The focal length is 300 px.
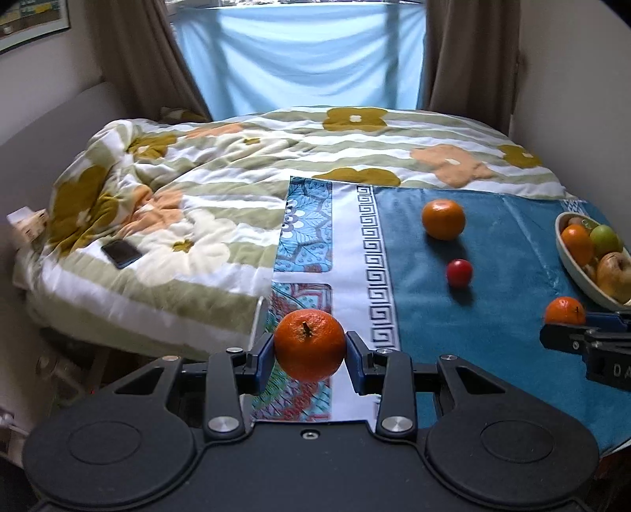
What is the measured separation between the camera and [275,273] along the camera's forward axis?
328 millimetres

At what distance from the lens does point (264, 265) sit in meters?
0.601

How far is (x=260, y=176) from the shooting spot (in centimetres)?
86.7

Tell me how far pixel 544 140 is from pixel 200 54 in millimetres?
1811

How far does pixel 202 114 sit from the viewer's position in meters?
1.406

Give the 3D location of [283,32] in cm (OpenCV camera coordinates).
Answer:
(-14.0, -124.0, 113.3)

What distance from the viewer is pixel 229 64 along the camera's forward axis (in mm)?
1247

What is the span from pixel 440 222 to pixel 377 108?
3.515 feet

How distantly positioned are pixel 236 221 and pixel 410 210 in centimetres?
46.1

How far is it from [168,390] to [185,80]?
5.575 feet

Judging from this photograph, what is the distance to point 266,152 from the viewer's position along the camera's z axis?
0.949m

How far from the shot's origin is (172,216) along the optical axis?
30.20 inches

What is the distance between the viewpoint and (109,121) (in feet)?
3.517

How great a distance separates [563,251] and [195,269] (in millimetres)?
668

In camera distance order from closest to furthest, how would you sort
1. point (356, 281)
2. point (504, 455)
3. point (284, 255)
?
1. point (504, 455)
2. point (356, 281)
3. point (284, 255)

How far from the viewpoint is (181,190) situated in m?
0.853

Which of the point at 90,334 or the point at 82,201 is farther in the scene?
the point at 82,201

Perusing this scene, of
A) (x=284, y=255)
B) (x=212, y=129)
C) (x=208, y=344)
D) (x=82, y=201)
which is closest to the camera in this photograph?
(x=284, y=255)

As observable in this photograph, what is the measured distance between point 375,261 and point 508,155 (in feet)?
3.366

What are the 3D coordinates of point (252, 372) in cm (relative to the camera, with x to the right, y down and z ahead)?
(-2.1, 3.7, 10.4)

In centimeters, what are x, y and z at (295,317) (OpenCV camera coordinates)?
(-0.7, 2.2, 14.5)

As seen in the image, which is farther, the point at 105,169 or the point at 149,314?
the point at 105,169

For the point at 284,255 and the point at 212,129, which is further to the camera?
the point at 212,129
